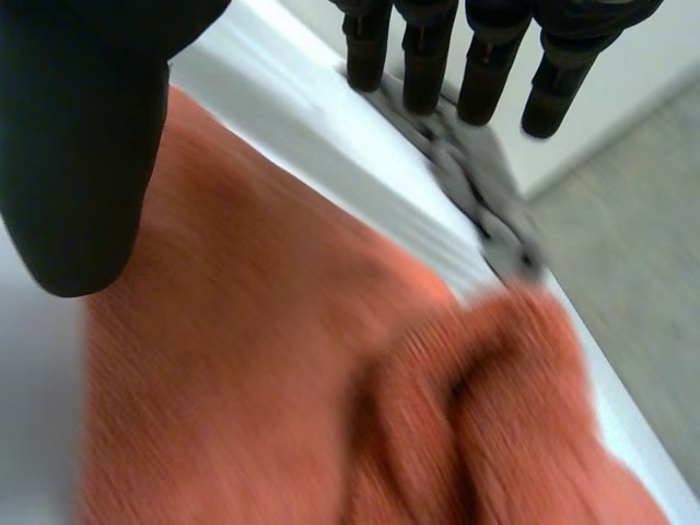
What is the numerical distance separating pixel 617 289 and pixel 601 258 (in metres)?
0.062

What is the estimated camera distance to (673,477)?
50.1 centimetres

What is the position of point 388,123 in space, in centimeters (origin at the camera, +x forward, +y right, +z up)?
(54.0, 5.3, 17.1)

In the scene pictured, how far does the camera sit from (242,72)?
14.46 inches

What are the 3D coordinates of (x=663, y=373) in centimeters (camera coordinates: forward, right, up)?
(59.9, 44.5, -16.1)

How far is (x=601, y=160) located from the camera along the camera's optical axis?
794mm

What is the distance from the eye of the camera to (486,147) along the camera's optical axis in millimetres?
511

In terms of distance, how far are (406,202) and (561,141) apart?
0.539m

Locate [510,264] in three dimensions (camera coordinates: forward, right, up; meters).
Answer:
(0.462, 0.176, -0.006)

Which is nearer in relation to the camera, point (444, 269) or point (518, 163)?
point (444, 269)

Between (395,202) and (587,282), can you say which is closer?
(395,202)

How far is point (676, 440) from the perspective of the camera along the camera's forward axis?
56.1 centimetres

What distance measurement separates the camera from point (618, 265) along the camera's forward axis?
2.293ft

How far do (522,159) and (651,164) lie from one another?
0.679 feet

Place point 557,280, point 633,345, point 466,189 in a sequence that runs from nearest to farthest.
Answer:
point 466,189
point 633,345
point 557,280

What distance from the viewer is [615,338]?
2.170ft

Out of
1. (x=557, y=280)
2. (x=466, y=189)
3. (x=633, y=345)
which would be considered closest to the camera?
(x=466, y=189)

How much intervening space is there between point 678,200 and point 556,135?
22.9cm

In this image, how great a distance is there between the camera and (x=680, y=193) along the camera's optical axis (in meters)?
0.671

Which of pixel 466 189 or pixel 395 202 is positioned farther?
pixel 466 189

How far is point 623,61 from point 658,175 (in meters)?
0.204

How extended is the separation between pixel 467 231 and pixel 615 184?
1.447ft

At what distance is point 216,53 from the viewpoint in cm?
35.9
